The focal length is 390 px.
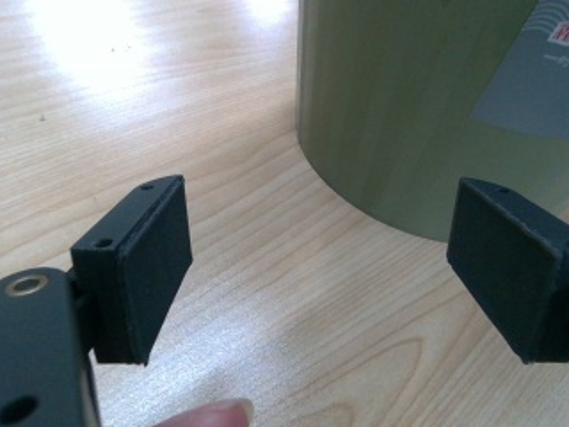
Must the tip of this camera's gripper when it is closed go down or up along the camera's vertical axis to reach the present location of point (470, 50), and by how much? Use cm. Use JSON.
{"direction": "up", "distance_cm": 4.3}

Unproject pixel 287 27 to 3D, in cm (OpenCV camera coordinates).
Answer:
(0.2, -14.9, 30.9)

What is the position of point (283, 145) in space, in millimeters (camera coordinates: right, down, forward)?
(0, -39, 219)

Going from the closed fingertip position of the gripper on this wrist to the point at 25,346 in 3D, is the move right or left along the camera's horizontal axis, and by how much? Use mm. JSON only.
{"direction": "left", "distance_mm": 47}

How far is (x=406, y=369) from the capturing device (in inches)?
5.68

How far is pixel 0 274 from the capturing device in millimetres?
156

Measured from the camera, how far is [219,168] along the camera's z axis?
203mm

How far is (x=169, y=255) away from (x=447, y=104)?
0.10 meters

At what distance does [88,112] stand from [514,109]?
21.2cm

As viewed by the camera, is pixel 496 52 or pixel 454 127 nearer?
pixel 496 52

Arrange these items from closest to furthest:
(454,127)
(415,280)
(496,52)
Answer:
(496,52) → (454,127) → (415,280)

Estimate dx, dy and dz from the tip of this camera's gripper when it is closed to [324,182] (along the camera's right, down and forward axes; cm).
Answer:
(1.2, -1.2, 9.5)

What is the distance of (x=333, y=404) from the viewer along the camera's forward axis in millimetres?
135

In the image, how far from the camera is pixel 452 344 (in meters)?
0.15

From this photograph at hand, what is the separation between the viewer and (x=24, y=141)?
203 mm

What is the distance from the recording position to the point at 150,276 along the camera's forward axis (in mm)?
83

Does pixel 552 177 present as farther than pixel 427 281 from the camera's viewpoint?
No

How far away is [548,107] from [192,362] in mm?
146

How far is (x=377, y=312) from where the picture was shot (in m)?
0.16

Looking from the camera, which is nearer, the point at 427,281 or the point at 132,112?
the point at 427,281

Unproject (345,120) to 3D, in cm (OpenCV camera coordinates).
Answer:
(2.6, -4.0, 16.5)

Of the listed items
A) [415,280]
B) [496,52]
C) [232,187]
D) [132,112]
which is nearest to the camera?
[496,52]

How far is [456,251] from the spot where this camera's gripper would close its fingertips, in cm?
4.4

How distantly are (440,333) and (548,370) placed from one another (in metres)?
0.04

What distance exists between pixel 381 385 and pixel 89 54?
0.27 metres

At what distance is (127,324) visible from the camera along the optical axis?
7.5 cm

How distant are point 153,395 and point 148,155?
0.12 meters
